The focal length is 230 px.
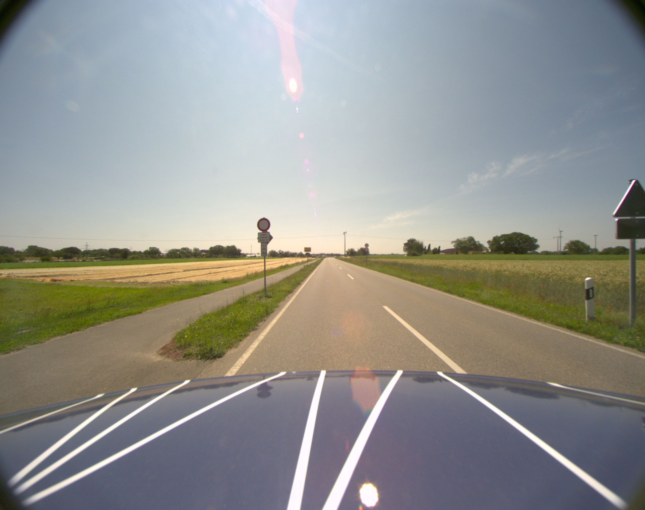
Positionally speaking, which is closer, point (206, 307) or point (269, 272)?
point (206, 307)

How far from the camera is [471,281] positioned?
1146cm

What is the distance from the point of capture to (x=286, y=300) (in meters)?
8.77

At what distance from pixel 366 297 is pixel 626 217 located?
258 inches

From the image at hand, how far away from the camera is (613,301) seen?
632cm

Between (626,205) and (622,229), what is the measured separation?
0.50 m

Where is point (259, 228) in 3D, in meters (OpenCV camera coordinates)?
(-2.81, -1.25, 9.83)

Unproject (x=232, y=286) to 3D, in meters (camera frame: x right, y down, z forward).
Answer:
(-6.19, 1.98, 15.37)

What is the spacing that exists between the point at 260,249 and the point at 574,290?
1116 centimetres

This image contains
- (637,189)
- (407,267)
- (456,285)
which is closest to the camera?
(637,189)

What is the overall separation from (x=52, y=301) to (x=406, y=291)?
2523cm

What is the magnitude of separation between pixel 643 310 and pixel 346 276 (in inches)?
518

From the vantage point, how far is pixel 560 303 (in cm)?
727

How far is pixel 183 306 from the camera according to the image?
9.52 meters

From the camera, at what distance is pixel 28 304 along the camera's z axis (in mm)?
16644

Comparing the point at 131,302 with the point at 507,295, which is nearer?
the point at 507,295

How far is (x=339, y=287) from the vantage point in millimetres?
11540

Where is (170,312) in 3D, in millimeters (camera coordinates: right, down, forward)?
(-5547, 1997, 8192)

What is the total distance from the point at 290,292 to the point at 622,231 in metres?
9.34

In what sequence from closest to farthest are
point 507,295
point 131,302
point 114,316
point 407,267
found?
point 114,316 < point 507,295 < point 131,302 < point 407,267

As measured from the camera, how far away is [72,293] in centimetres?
1823

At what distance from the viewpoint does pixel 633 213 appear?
178 inches

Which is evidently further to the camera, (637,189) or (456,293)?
(456,293)
